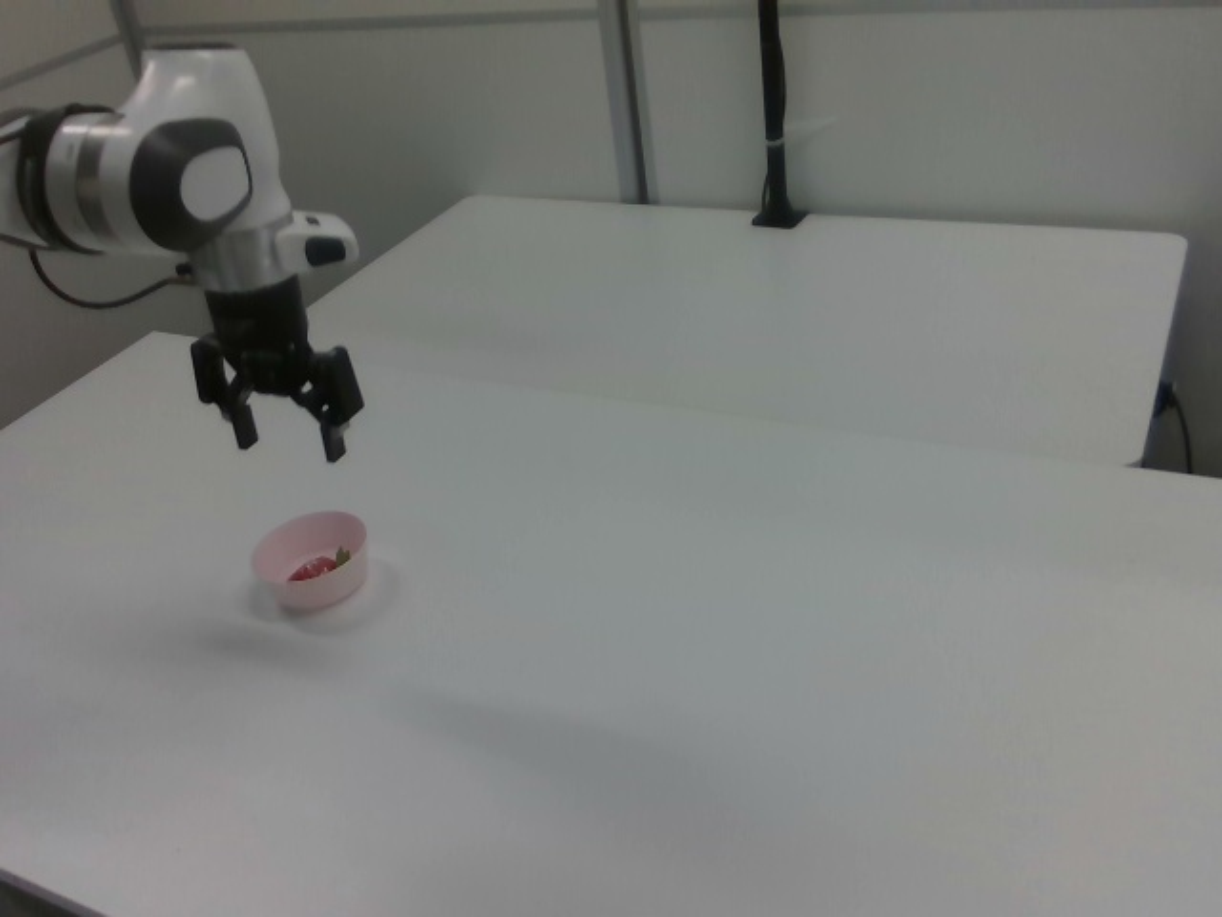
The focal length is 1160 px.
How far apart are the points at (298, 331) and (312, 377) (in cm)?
5.2
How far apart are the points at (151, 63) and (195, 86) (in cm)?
3.8
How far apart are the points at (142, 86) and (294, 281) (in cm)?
19.0
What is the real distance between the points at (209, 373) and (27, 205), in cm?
23.1
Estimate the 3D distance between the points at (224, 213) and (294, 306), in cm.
13.5
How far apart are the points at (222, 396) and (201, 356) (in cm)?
4.2
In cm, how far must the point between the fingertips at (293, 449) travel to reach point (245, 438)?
4.5
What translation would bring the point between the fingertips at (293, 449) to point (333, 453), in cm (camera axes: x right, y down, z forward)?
4.2, 0.4, -2.7
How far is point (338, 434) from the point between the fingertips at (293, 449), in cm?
6.1
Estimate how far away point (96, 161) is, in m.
0.781
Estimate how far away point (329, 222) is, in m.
0.950
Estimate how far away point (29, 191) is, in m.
0.802
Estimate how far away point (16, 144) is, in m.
0.803
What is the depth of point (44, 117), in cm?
82.0
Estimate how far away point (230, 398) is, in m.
1.011
